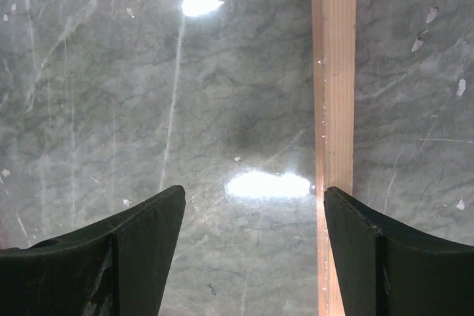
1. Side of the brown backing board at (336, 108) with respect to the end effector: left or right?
right
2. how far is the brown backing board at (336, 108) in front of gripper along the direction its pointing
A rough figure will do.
4 cm
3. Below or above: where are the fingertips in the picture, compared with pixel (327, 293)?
above
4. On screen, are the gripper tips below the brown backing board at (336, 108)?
yes
